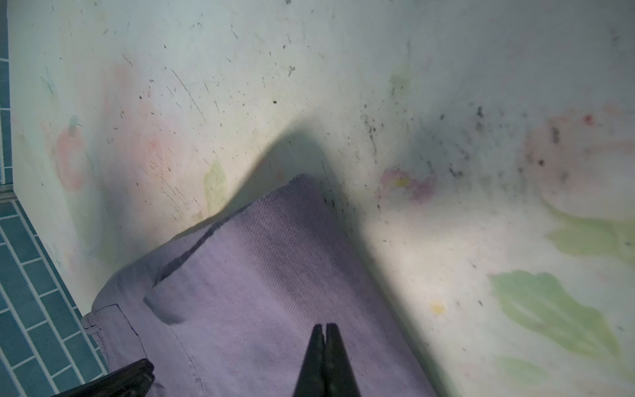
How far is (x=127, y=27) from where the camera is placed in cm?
19.3

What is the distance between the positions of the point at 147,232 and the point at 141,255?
50mm

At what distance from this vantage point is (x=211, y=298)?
7.47 inches

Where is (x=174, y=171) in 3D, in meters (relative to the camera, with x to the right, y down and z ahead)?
(-0.143, -0.032, 0.215)

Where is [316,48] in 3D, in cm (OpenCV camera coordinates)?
(-0.3, -8.1, 12.2)

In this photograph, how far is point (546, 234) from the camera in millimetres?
97

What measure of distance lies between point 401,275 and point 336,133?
3.44 inches

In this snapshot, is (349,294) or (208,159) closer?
(349,294)

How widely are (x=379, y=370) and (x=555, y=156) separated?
13.0 cm

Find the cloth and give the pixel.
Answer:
(257, 275)

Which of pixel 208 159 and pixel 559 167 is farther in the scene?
pixel 208 159

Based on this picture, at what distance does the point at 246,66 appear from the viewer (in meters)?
0.146

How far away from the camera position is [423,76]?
103mm

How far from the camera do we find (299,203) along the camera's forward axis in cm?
11.8

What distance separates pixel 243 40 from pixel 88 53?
220mm

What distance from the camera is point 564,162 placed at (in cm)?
8.9

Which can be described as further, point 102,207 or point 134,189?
point 102,207

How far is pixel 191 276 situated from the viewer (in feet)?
0.632
